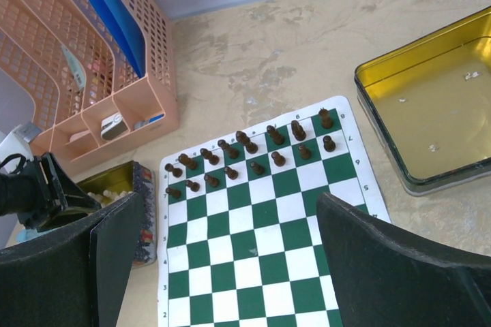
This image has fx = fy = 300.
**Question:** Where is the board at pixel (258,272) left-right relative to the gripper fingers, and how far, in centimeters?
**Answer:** Right 3.6 cm

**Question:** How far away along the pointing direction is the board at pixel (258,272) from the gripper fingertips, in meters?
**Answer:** 0.053 m

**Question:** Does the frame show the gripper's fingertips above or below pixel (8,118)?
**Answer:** Below

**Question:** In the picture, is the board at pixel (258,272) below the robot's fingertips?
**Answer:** Yes

